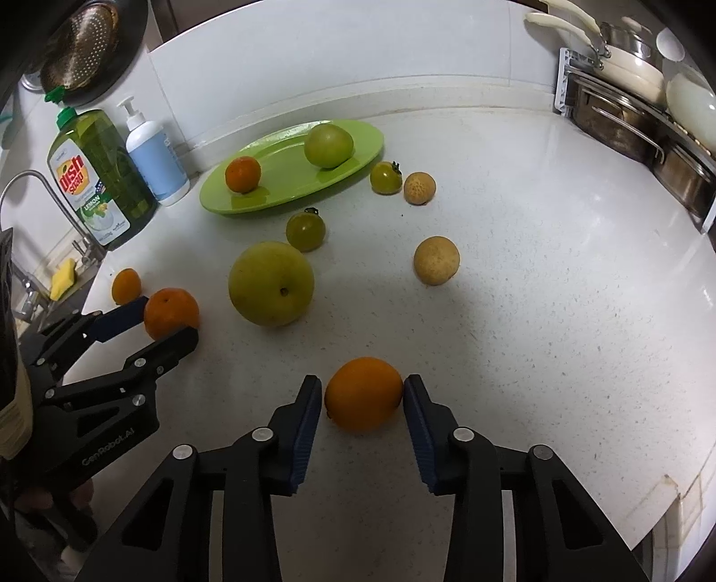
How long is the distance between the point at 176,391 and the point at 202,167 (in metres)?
0.38

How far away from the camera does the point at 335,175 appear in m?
0.23

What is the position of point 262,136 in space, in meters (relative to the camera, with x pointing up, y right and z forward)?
(0.268, -0.156, 0.352)

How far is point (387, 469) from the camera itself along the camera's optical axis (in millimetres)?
113

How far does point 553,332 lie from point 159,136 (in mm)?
468

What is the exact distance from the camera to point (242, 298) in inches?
5.43

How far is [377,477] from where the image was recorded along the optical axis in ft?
0.37

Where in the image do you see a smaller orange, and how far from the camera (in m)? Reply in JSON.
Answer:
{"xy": [363, 394], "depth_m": 0.109}

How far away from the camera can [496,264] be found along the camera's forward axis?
0.557 feet

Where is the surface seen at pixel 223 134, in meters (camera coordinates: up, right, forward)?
(0.276, -0.218, 0.333)

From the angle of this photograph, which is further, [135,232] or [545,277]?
[135,232]

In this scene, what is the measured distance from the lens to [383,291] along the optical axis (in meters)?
0.17

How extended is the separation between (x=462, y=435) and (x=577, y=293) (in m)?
0.14

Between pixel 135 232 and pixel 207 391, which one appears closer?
pixel 207 391

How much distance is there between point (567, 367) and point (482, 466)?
0.10 meters

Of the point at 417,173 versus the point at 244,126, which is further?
the point at 244,126

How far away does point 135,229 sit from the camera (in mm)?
292

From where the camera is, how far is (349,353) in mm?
150
